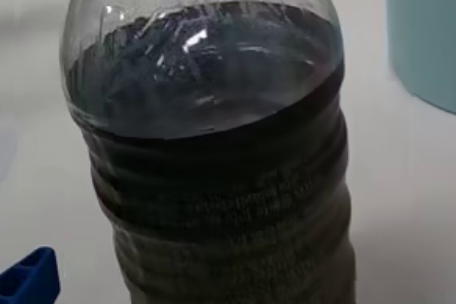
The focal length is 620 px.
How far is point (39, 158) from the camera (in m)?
0.33
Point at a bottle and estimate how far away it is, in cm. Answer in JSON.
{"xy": [203, 83], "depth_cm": 12.6}
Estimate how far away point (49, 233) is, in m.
0.28
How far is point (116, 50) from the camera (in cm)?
12.7
